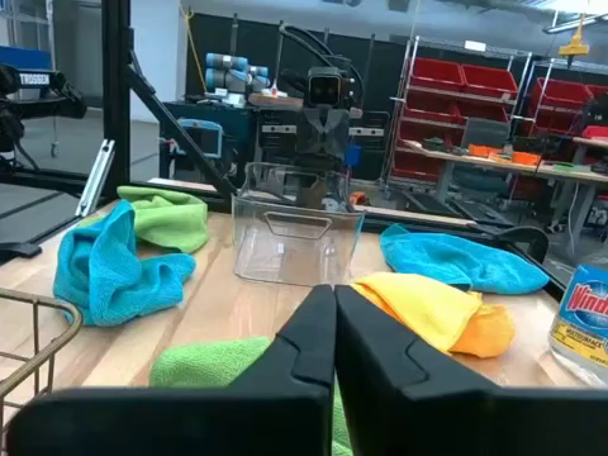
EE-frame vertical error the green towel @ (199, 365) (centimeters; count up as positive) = -11.6
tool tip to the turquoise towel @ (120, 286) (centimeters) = 33.0
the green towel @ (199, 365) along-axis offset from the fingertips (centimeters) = 11.8
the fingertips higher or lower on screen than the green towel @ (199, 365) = higher
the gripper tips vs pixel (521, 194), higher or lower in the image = lower
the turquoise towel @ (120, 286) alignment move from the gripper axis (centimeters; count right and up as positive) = [-17.6, -13.1]
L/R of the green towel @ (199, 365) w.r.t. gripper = left
